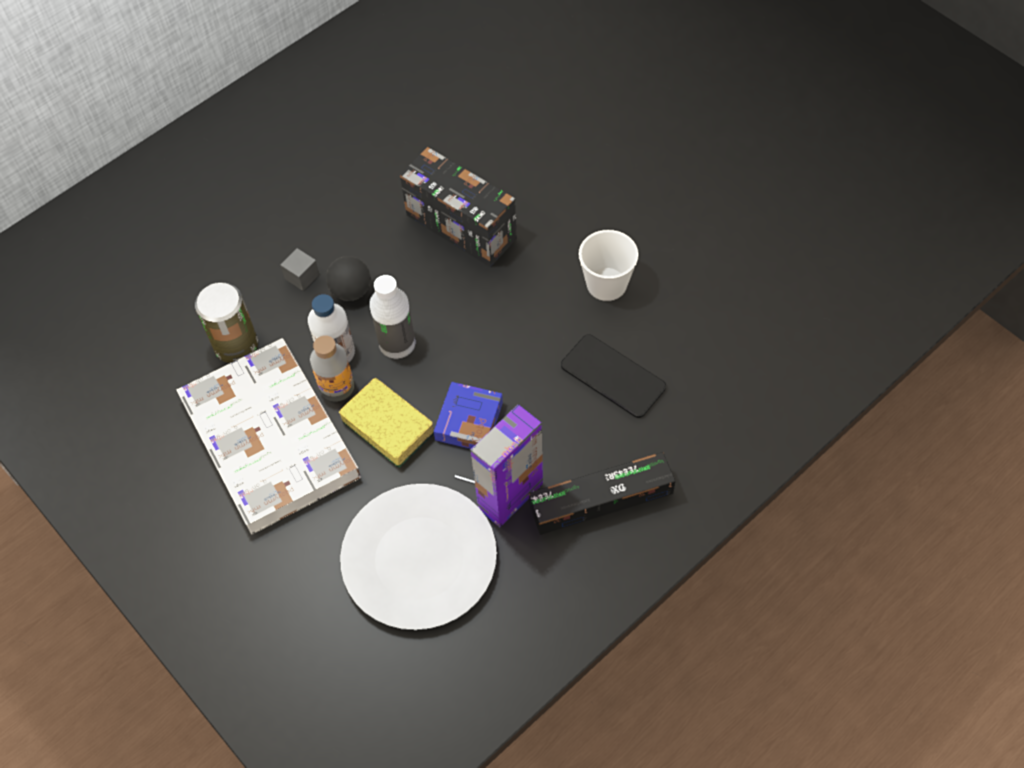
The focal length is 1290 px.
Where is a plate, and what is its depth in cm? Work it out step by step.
Location: (418, 556)
Edge pixels: (341, 556), (495, 556)
Size in pixels = 495 - 341 = 154 px
True size ≈ 20.6 cm
Distance = focal length × true size / size in pixels = 1290 × 20.6 / 154 = 172.6 cm
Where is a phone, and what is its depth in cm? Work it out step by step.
Location: (613, 376)
Edge pixels: (573, 349), (654, 402)
Size in pixels = √((654 - 573)² + (402 - 349)²) = 97 px
True size ≈ 14.4 cm
Distance = focal length × true size / size in pixels = 1290 × 14.4 / 97 = 191.5 cm
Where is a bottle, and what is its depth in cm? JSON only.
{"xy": [331, 323], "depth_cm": 181.0}
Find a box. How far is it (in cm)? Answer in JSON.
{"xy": [467, 415], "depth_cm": 181.6}
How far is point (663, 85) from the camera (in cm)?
214.8
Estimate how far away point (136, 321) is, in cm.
194.6
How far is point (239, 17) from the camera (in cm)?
209.7
